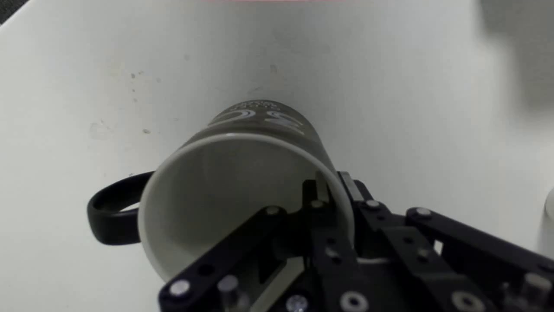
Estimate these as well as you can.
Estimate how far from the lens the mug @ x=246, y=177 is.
0.222 m
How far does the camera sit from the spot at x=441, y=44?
0.195 m
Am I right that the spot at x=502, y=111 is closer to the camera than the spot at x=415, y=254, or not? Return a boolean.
false
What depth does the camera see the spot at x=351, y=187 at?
0.146 m
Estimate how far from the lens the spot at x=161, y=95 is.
0.219 m
